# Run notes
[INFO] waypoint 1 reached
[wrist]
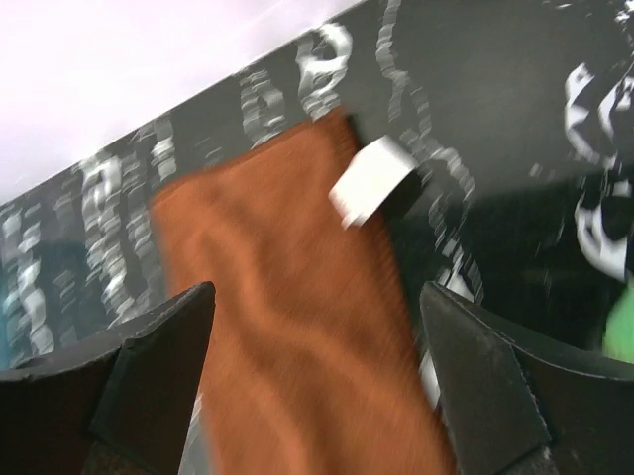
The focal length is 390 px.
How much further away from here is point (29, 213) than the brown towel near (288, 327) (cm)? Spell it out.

Sixteen centimetres.

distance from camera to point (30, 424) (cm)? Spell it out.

Six centimetres.

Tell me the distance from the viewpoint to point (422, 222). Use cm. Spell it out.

Eighteen centimetres.

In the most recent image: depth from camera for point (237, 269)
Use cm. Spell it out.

Twenty-two centimetres.

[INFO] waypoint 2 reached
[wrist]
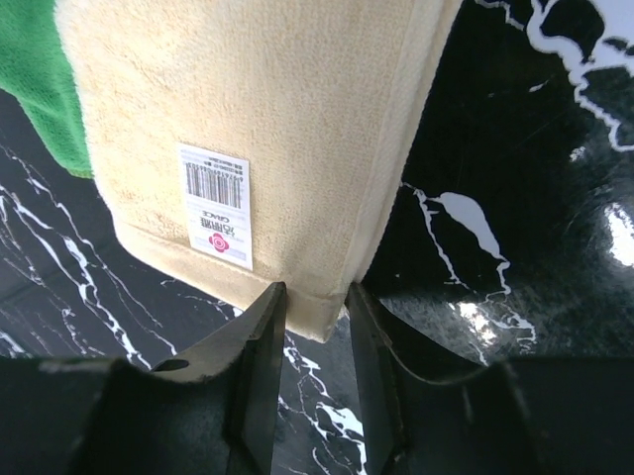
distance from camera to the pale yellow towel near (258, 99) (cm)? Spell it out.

Eleven centimetres.

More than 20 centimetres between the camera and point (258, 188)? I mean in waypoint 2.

No.

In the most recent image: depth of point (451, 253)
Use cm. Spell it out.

Thirteen centimetres.

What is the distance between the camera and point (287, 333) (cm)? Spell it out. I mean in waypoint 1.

Twenty centimetres.

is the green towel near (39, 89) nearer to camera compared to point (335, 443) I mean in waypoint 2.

Yes.

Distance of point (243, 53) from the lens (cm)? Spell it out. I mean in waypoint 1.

Twenty-two centimetres.

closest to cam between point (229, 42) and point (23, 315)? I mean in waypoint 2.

Point (229, 42).

